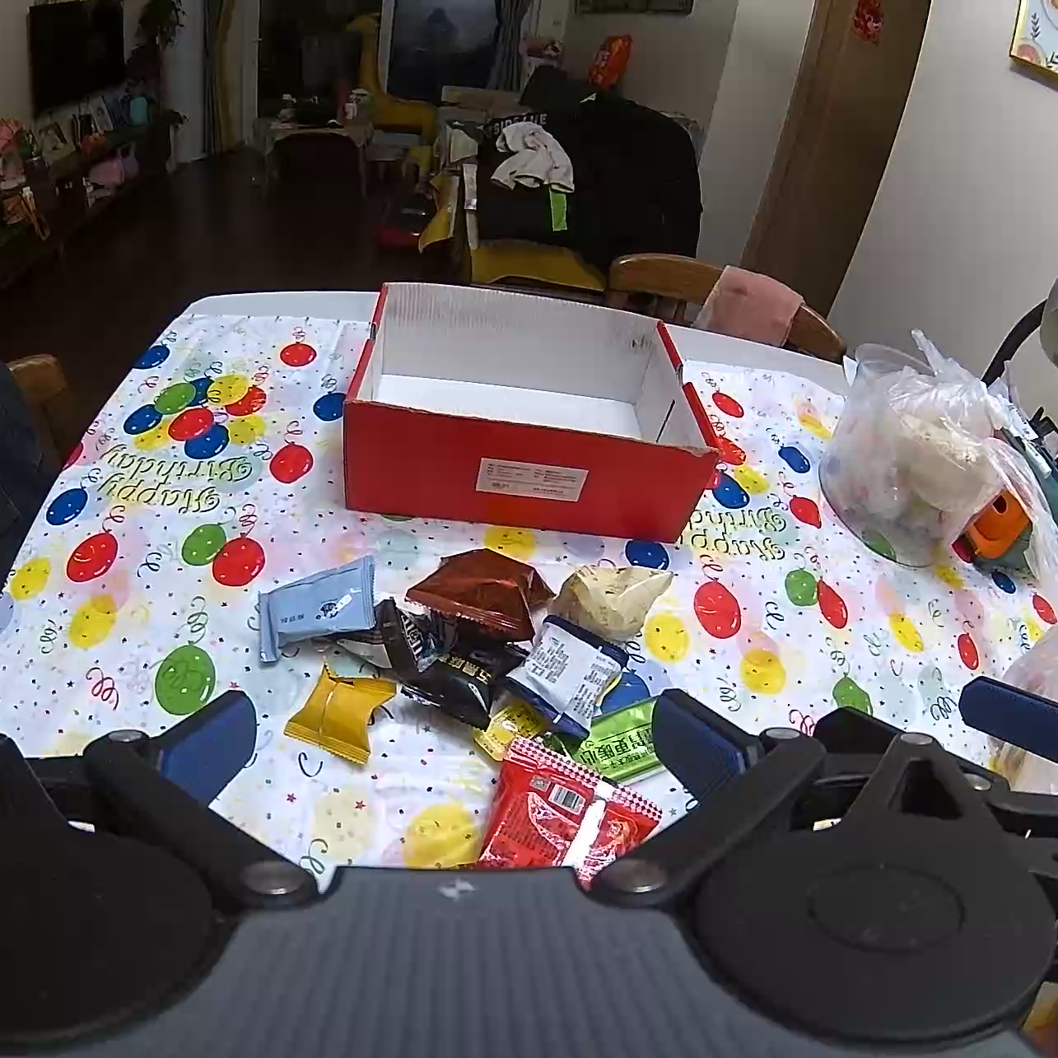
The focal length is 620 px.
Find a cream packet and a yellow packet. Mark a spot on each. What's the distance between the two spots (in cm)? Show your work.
Cream packet: at (615, 596), depth ~ 39.5 cm
Yellow packet: at (339, 712), depth ~ 35.8 cm
Gap across the image ~ 18.7 cm
Depth gap = 39.5 - 35.8 = 3.7 cm
Distance = sqrt(gap across the image**2 + depth gap**2) = sqrt(18.7**2 + 3.7**2) = 19.1 cm
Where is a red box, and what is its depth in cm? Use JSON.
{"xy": [529, 477], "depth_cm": 45.7}
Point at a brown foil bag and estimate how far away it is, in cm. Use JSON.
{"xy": [479, 589], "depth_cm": 38.2}
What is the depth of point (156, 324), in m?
2.020
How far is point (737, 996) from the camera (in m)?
0.040
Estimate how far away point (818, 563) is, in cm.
50.8
